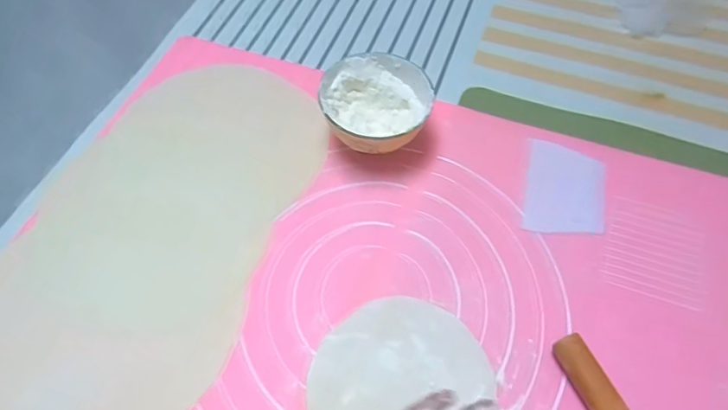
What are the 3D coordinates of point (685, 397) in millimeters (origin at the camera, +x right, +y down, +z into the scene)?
(270, 162, 415)

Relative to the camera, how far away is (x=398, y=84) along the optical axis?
54.4cm

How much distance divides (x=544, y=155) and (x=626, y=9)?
0.949 feet

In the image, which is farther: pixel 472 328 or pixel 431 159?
pixel 431 159

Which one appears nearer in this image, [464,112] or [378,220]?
[378,220]

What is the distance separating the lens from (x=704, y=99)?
0.599 m

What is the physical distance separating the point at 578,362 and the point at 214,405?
0.983ft

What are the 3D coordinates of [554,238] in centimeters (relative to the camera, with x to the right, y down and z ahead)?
(18.7, 3.3, 48.5)

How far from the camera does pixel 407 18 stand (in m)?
0.660

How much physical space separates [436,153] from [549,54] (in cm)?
25.5

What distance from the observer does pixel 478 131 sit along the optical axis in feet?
1.836

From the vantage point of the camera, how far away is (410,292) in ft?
1.500

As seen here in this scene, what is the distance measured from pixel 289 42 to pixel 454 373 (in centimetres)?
45.2

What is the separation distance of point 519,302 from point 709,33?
464mm

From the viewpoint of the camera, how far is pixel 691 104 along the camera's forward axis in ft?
1.968

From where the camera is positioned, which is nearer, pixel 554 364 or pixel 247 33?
pixel 554 364

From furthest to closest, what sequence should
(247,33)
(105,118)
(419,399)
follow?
1. (247,33)
2. (105,118)
3. (419,399)

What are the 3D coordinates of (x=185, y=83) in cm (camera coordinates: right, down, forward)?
(-19.4, -13.2, 53.7)

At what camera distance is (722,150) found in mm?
544

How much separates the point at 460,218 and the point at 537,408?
186 millimetres

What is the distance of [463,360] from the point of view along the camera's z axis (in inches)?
16.63

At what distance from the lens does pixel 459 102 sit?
23.16 inches

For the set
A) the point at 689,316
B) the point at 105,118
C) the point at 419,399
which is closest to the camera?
the point at 419,399
